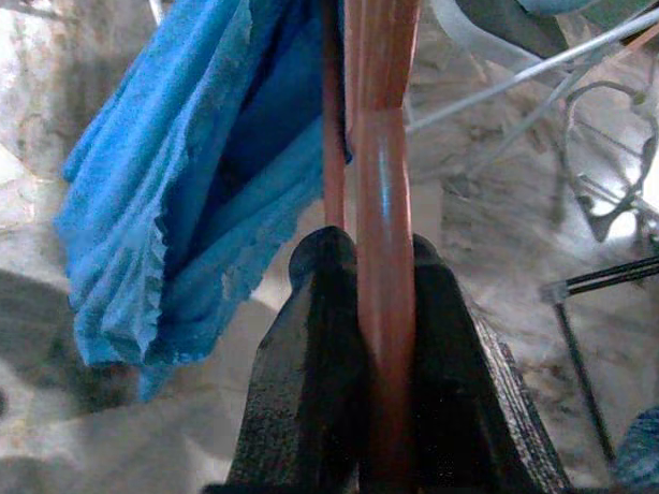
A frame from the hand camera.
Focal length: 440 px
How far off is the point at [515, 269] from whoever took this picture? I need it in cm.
116.3 centimeters.

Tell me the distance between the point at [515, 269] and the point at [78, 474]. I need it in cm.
104.5 centimeters.

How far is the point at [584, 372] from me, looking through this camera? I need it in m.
1.124 meters.

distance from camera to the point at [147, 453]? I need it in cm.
65.2 centimeters.

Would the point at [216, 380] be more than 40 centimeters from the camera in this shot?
Yes.

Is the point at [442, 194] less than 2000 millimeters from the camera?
Yes.

